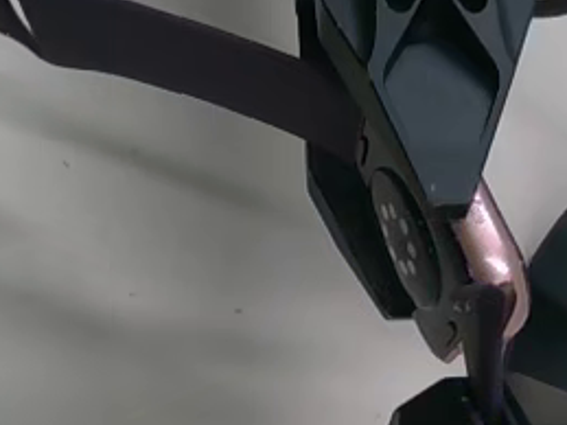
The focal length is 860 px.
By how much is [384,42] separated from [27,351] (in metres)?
0.098

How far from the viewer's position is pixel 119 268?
18.5 centimetres

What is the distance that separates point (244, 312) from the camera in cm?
19.6

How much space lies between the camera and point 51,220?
0.597 ft

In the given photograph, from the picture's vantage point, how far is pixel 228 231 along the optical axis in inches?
8.05

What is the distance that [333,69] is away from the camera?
12.2 centimetres

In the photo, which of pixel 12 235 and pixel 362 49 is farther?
pixel 12 235

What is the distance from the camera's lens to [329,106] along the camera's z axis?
122 millimetres

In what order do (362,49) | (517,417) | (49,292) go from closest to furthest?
(517,417)
(362,49)
(49,292)

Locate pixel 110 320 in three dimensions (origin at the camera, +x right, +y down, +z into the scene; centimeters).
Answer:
(-3.4, 2.2, 17.8)

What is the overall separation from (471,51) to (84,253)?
0.102 meters

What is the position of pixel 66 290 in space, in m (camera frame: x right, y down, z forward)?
(-0.043, 0.016, 0.176)

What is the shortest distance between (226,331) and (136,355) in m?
0.022

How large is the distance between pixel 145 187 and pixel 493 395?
5.10 inches

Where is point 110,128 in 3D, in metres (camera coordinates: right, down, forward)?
(-0.038, -0.018, 0.201)

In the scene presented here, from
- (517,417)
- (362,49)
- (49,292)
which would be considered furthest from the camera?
(49,292)

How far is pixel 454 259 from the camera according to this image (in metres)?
0.105

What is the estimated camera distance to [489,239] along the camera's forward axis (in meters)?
0.104

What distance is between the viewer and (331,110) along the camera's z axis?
0.122 metres

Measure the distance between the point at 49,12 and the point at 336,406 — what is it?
0.368 ft

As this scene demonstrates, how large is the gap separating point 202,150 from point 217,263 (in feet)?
0.098
